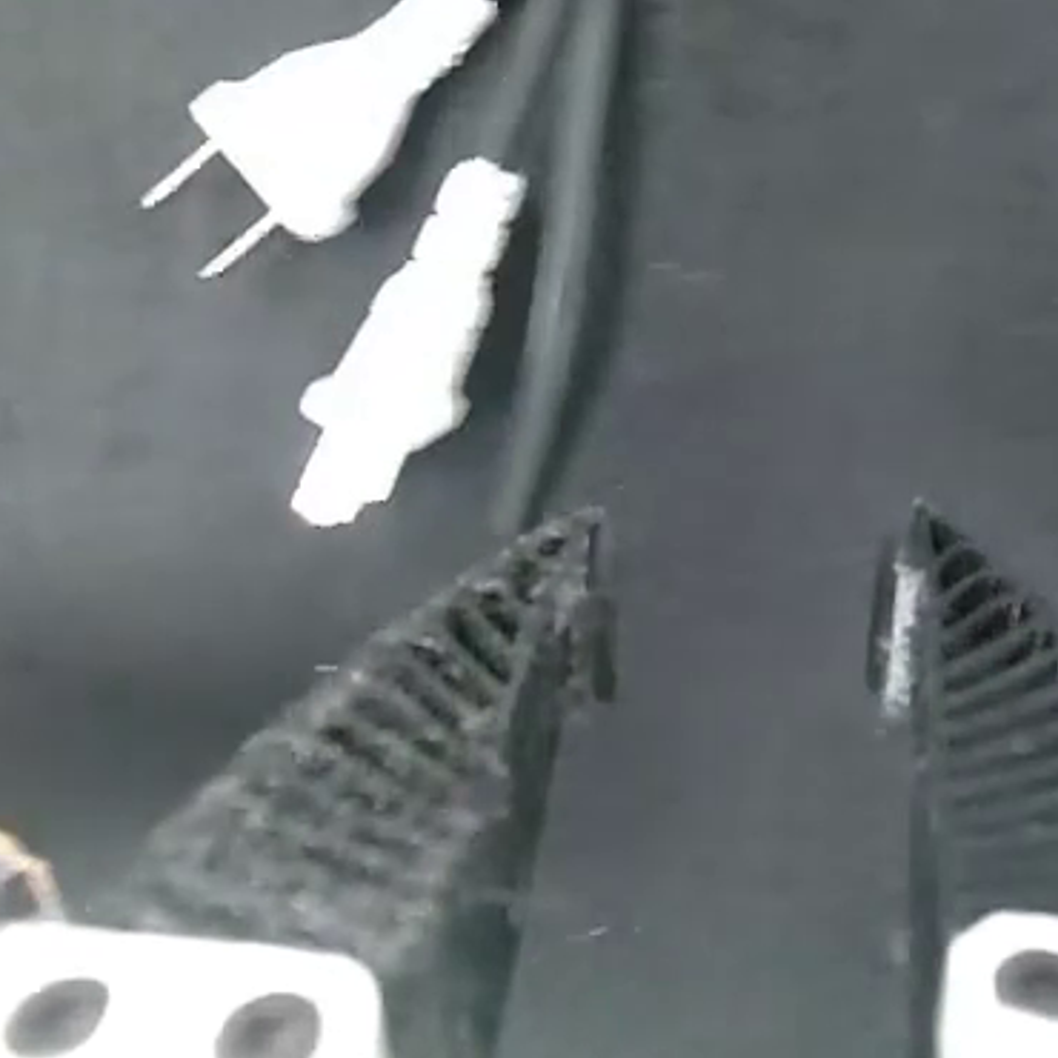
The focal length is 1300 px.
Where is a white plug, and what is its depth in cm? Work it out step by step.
Pixel: (310, 127)
Edge pixels: (291, 52), (363, 192)
Size in the image = √((363 - 291)² + (192 - 52)²) = 157 px
Physical size ≈ 2.0 cm
Distance from the camera = focal length × physical size / size in the image = 1300 × 2.0 / 157 = 16.6 cm
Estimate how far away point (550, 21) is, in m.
0.175
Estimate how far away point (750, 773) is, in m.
0.188
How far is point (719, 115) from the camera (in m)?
0.174
